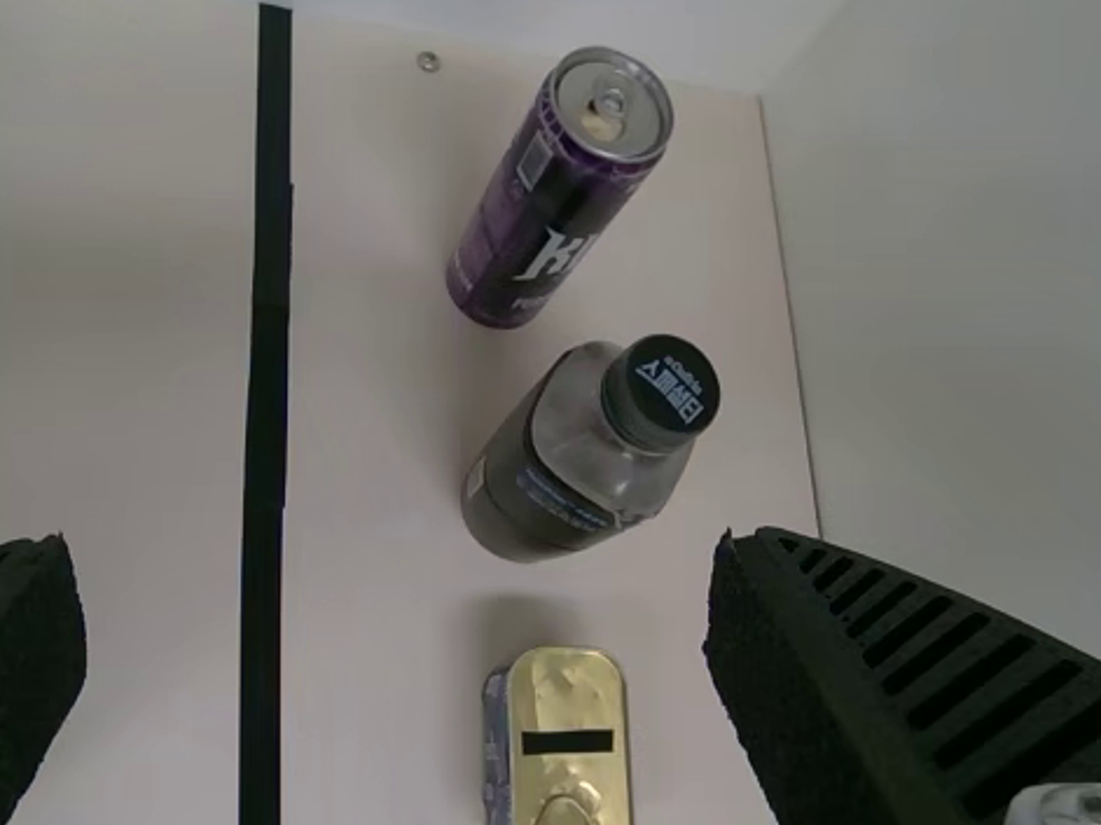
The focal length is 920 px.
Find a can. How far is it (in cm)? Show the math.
Position in the image: (592, 136)
Edge pixels: (502, 161), (609, 219)
Size in the image = sqrt((609 - 502)^2 + (219 - 161)^2) = 122 px
Actual size: about 5.3 cm
Depth = focal length * actual size / size in the image = 920 * 5.3 / 122 = 40.0 cm
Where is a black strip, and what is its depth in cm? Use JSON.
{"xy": [265, 393], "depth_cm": 45.3}
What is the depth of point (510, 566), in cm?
46.6
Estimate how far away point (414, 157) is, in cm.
51.5
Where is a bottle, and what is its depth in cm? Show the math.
Position in the image: (587, 459)
Edge pixels: (526, 397), (663, 503)
Size in the image = sqrt((663 - 526)^2 + (503 - 397)^2) = 173 px
Actual size: about 6.8 cm
Depth = focal length * actual size / size in the image = 920 * 6.8 / 173 = 36.2 cm
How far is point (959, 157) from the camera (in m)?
0.443
